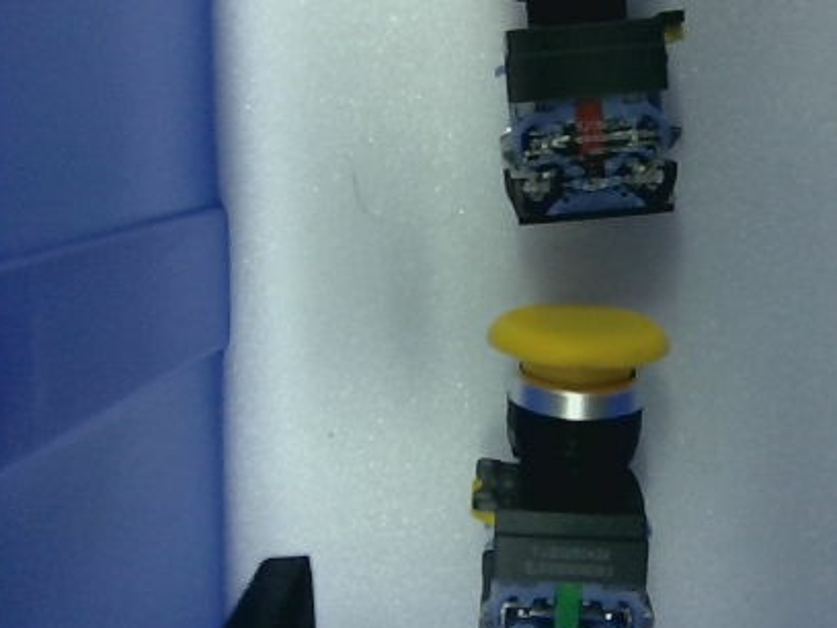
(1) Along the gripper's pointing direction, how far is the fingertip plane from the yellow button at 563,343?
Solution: I'd say 39 millimeters.
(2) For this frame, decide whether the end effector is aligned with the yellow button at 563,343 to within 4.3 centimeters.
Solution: yes
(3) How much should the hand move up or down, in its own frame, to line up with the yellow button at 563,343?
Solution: Move the gripper 31 millimeters up.
